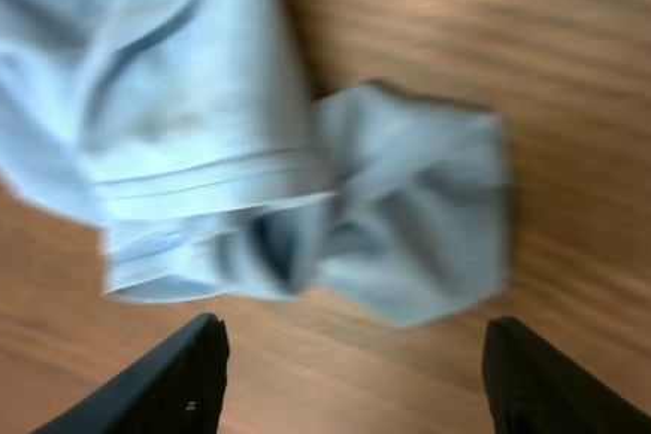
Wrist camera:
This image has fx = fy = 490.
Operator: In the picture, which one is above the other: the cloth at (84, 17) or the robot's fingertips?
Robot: the cloth at (84, 17)
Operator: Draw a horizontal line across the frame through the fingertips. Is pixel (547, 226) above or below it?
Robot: above
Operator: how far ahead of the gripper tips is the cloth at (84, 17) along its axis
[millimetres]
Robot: 141 mm
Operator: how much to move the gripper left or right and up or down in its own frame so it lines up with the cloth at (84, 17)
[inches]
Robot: 4.6 in left, 1.7 in up
